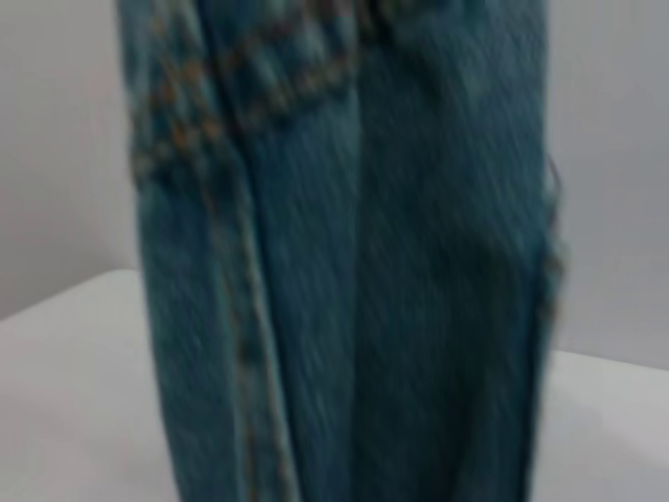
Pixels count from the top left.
The spot at (562, 206) — depth?
Close to 361mm.
How much distance separates the camera from the spot at (620, 480)?
Maybe 303mm.
Please identify which of the spot at (638, 23) and the spot at (623, 342) is nearest the camera.
The spot at (638, 23) is closer to the camera.
From the spot at (641, 445), how far is the spot at (562, 206)?
Looks like 132mm.
Quick one: depth of the spot at (641, 445)?
That's 323mm.
